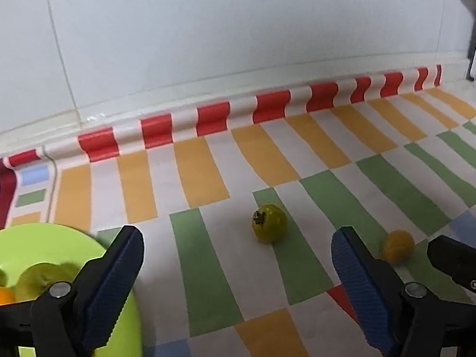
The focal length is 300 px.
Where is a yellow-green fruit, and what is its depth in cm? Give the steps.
Location: (269, 221)
Edge pixels: (269, 204), (269, 243)
Apparent size = 243 - 204 = 39 px
Real size ≈ 3.0 cm
Distance = focal length * real size / apparent size = 300 * 3.0 / 39 = 23.1 cm
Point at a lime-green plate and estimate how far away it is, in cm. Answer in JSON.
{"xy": [11, 250], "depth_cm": 20.2}
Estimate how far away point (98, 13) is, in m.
0.257
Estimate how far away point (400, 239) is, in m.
0.194
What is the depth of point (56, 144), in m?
0.290
